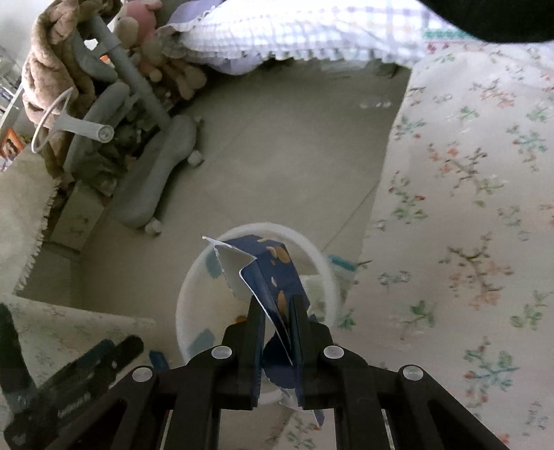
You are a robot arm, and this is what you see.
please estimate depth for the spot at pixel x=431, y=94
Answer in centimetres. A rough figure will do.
15 cm.
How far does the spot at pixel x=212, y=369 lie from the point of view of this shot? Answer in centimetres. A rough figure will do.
Around 6 cm.
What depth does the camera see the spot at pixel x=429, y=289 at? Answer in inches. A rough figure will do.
5 in, roughly.
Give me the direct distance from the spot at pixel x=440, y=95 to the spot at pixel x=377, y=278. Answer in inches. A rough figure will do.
Approximately 7 in.
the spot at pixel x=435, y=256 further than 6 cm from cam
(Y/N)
Y
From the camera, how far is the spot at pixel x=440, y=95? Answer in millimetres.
144 mm, roughly.
